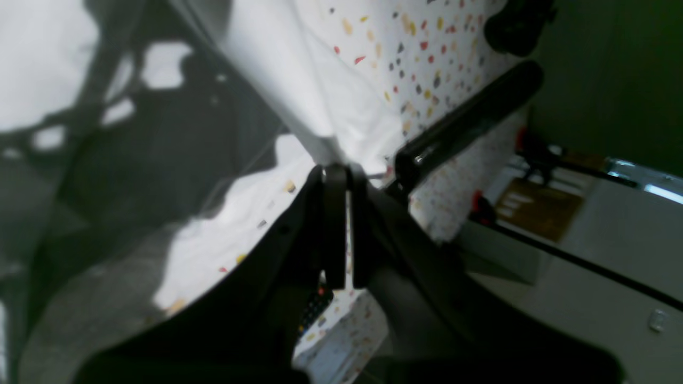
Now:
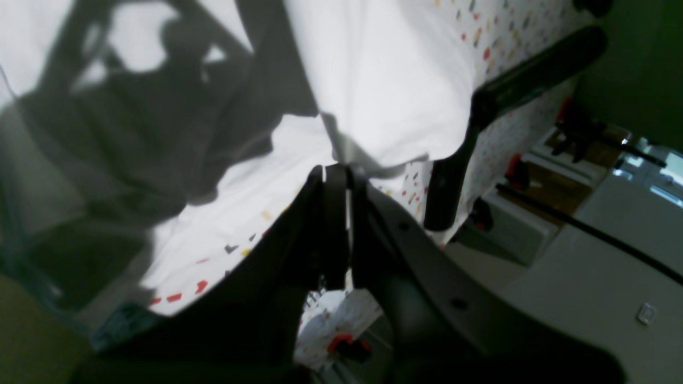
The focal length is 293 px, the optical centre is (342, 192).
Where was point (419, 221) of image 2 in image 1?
hidden
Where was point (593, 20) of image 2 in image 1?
[522, 58]
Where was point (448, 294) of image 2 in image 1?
on the gripper
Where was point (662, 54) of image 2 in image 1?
[601, 79]
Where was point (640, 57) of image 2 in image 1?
[580, 84]
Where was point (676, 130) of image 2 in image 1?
[633, 149]
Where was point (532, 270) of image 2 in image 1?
[538, 288]
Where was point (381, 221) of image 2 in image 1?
on the gripper
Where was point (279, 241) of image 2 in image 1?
on the gripper
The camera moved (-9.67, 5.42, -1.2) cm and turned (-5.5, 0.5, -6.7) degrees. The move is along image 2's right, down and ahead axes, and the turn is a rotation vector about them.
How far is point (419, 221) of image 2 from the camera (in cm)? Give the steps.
In image 1: hidden, so can't triangulate
Depth by eye ~ 46.0 cm
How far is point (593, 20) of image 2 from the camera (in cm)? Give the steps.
In image 1: (522, 58)
Lens distortion: small
Without the rotation = (522, 58) rotated by (5.5, -0.5, 6.7) degrees = (543, 47)
Parallax in x = 543 - 593 = -50 px
Pixels from centre = 543 - 342 = 201 px
Depth = (focal length * move right - pixels from centre * move ahead) / parallax = (293 * (-9.67) - 201 * (-1.2)) / (-50) = (-2833.31 - (-241.2)) / (-50) = -2592.11 / (-50) = 51.8 cm
